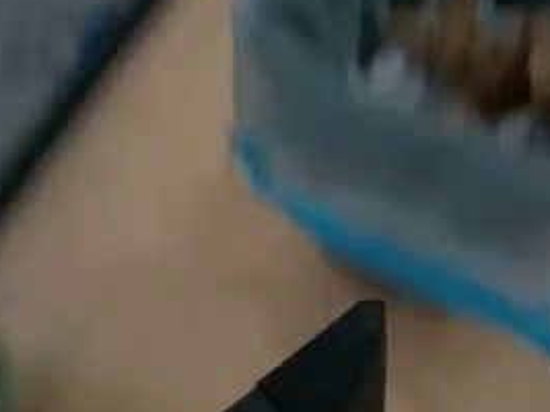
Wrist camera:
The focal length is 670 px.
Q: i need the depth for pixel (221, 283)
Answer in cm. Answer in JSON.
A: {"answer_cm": 52.7}
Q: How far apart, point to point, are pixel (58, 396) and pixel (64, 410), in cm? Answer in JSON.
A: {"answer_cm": 1.1}
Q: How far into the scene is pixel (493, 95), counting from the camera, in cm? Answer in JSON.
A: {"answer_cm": 32.5}
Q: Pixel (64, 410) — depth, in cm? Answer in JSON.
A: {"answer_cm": 50.2}
